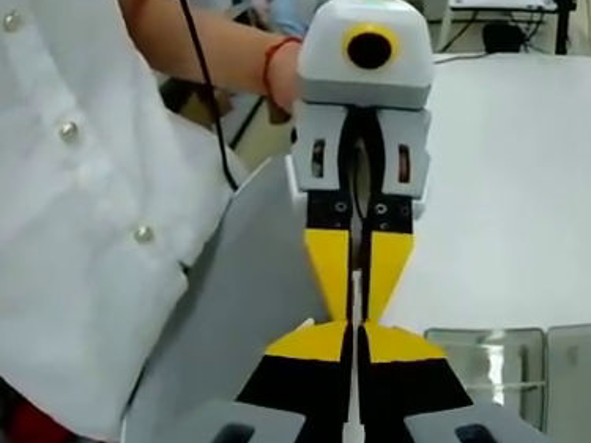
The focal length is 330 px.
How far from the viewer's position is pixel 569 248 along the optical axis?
0.974 feet

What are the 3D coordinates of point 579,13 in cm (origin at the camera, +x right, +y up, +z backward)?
(266.4, 194.0, -183.3)

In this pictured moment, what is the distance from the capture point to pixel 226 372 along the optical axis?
0.279 metres

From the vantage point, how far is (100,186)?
183 mm

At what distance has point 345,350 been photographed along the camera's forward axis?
97 millimetres

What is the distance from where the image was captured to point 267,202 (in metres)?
0.332

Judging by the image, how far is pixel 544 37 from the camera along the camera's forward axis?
1.584 metres

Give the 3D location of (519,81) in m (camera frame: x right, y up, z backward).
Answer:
(0.429, 0.265, -0.497)

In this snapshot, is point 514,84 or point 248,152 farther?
point 248,152

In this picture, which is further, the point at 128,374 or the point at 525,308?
the point at 525,308

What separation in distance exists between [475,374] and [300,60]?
1.030 feet

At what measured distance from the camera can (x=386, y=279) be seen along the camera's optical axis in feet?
0.511

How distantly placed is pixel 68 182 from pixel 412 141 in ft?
0.668

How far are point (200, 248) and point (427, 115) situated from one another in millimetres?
200

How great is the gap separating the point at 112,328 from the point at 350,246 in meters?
0.168

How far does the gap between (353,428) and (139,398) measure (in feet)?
0.651

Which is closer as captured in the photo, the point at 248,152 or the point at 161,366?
the point at 161,366

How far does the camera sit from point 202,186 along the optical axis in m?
0.270

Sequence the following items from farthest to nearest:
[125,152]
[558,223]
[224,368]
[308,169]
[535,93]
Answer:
[535,93], [558,223], [224,368], [125,152], [308,169]

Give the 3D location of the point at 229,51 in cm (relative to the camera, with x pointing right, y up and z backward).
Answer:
(-6.4, 14.7, -26.4)

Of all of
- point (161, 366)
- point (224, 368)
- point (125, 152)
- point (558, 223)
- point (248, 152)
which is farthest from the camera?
point (248, 152)

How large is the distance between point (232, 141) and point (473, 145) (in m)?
1.642

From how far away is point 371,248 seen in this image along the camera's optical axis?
0.160 meters
